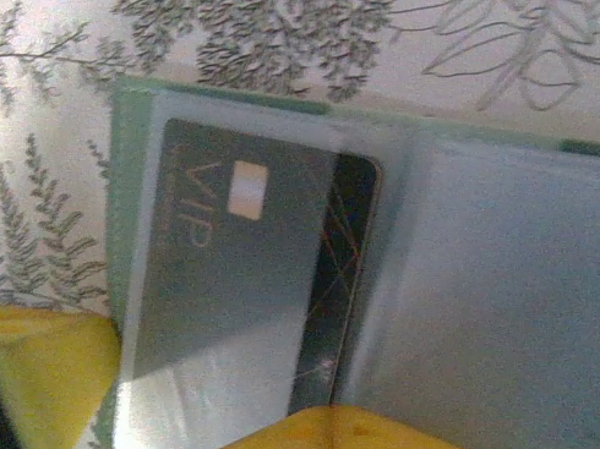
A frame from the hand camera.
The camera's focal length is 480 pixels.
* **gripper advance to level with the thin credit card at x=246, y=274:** 2.3 cm
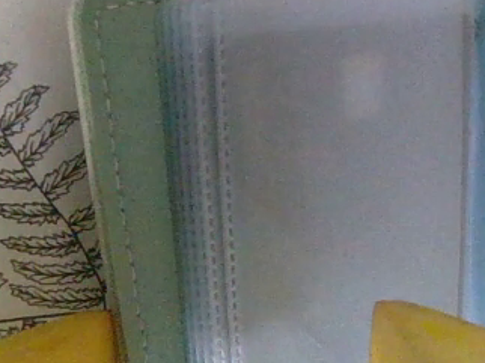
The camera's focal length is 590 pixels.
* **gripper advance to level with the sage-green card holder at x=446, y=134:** 3.0 cm
